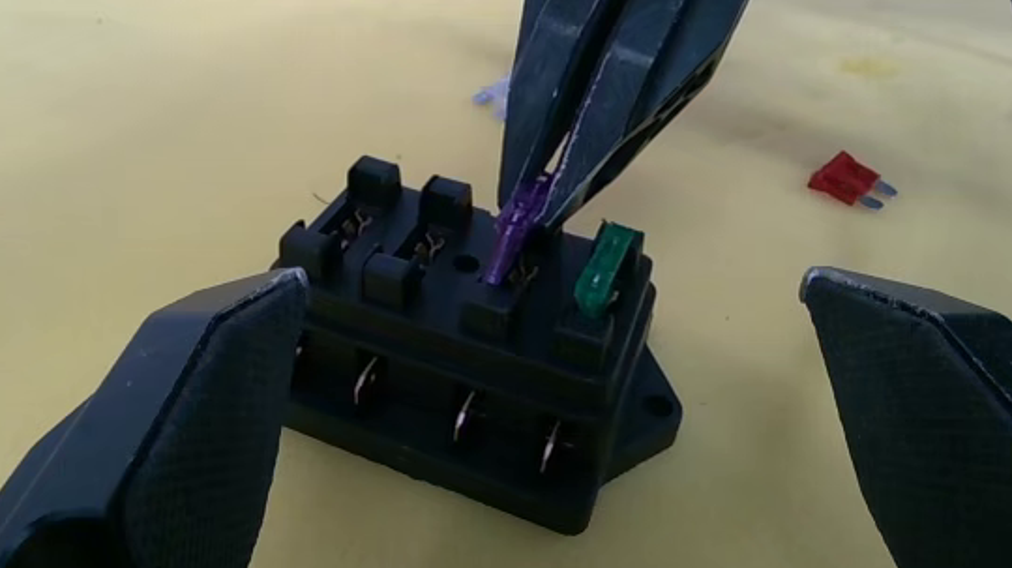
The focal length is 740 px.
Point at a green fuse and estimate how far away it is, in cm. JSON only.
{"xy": [595, 284], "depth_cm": 11.8}
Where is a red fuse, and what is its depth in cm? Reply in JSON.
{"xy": [842, 179], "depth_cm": 20.1}
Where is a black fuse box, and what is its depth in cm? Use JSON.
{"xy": [512, 400], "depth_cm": 12.0}
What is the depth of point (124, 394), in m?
0.064
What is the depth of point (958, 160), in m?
0.217
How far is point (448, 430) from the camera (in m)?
0.128
